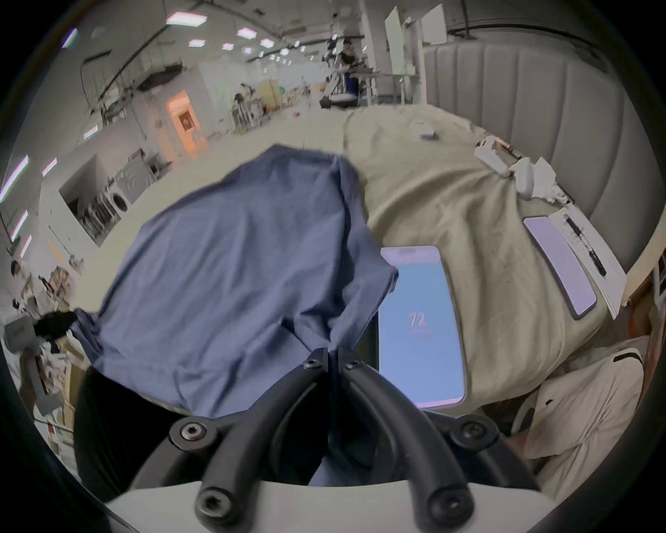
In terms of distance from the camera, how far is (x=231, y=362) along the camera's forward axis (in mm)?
152

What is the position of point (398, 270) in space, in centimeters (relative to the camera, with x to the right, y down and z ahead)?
(6.3, 0.4, 18.4)

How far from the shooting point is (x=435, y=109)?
24.36 inches

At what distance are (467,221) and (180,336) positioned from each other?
384mm

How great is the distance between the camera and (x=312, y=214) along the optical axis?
260 millimetres

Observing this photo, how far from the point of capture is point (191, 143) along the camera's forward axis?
186.74 inches

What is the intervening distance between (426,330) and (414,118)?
71.9 cm

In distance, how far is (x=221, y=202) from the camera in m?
0.345

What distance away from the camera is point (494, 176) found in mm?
265

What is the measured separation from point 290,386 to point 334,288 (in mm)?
117

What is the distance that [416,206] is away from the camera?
241 millimetres

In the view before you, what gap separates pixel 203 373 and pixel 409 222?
0.287 meters

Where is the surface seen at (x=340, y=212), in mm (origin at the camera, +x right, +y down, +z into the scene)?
(9, -68, 244)

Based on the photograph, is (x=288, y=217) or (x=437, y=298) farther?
(x=288, y=217)

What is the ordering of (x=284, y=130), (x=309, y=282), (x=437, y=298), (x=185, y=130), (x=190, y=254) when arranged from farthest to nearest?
(x=185, y=130)
(x=284, y=130)
(x=190, y=254)
(x=309, y=282)
(x=437, y=298)

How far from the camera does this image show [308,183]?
302 millimetres

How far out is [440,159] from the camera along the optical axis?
31.8cm

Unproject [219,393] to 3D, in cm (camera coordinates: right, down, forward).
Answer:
(-10.3, 11.4, 13.3)

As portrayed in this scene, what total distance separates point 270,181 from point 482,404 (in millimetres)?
438

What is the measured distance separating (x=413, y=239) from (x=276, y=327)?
0.558 feet

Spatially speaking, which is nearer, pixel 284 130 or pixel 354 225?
pixel 354 225

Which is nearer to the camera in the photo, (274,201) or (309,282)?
(309,282)

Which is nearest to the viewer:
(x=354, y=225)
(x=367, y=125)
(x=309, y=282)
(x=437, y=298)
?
(x=437, y=298)
